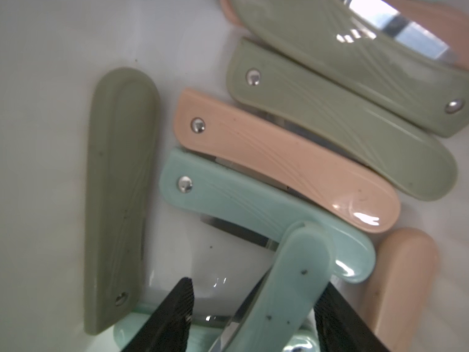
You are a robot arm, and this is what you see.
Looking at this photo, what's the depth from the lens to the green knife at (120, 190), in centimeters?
It's about 8 cm away.
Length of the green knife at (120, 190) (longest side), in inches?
Approximately 4 in.
